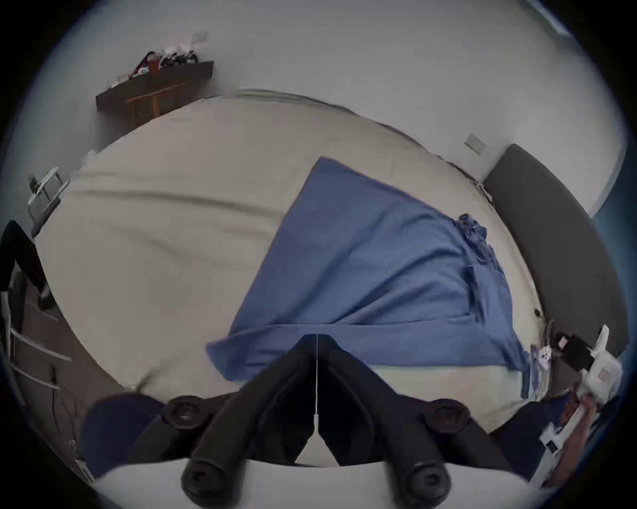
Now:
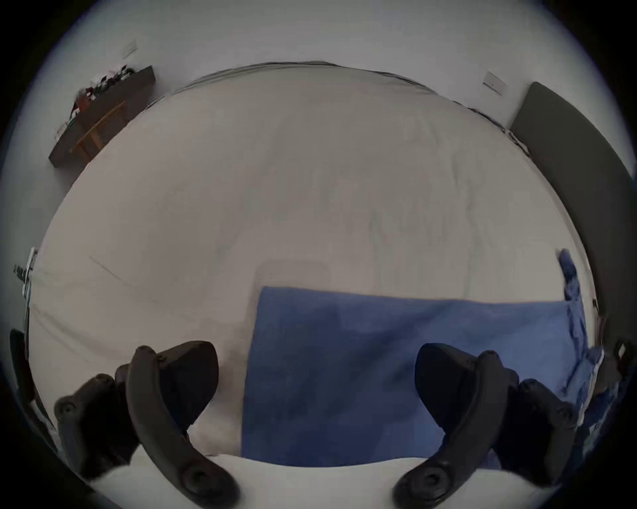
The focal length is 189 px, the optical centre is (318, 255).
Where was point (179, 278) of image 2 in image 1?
[258, 174]
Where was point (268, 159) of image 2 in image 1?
[299, 152]
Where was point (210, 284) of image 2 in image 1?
[272, 178]
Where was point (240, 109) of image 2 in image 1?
[285, 124]
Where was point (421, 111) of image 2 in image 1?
[394, 152]
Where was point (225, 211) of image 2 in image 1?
[280, 162]
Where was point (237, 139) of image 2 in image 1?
[284, 139]
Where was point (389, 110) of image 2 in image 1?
[369, 147]
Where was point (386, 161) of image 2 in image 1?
[352, 167]
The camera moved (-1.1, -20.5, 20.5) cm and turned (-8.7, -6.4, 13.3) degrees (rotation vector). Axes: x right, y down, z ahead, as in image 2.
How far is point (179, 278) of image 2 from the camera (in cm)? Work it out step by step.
Same point in image 1: (258, 174)
Lens distortion: too large to triangulate
Depth by eye ≈ 12.7 cm
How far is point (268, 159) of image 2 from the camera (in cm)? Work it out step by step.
Same point in image 1: (299, 152)
Lens distortion: too large to triangulate
Depth by eye ≈ 20.0 cm
